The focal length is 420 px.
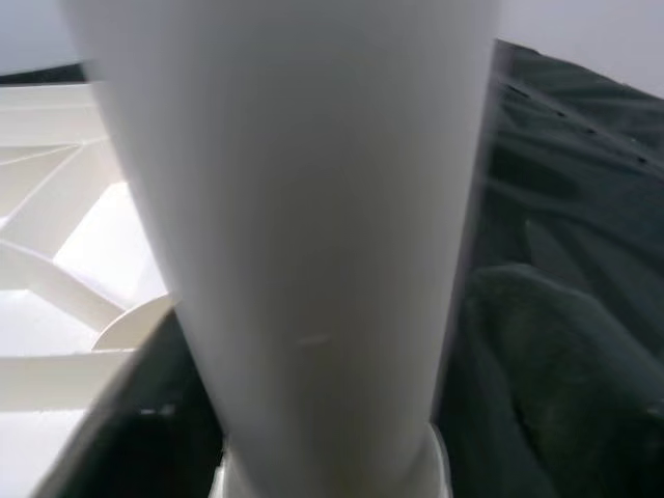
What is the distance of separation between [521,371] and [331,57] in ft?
0.198

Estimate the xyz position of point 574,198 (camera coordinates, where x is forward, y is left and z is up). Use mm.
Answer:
(279, -163, 29)

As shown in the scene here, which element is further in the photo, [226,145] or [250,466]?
[250,466]

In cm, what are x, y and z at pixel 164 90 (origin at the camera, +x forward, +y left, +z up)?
(4.6, 1.8, 1.7)

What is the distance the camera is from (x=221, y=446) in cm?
6.5

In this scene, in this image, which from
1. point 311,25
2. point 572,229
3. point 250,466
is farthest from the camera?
point 572,229

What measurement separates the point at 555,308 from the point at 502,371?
0.016 m

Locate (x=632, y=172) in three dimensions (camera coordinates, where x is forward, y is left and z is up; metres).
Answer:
(0.313, -0.226, 0.053)

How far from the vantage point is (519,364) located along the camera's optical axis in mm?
73

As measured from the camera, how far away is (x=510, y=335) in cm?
7.5

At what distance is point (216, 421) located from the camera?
0.207 ft

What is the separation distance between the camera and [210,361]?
0.061m

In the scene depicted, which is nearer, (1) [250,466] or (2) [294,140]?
(2) [294,140]

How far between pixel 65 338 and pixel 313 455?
0.155 m

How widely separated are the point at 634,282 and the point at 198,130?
0.233 m

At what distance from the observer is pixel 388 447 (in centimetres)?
6.5

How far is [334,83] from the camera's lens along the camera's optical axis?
0.144ft

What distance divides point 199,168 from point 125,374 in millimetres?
33

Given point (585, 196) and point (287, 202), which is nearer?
point (287, 202)

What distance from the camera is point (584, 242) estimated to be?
0.237m

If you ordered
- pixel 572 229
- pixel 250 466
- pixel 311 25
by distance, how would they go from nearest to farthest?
pixel 311 25 < pixel 250 466 < pixel 572 229

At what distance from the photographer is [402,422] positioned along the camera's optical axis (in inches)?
2.60
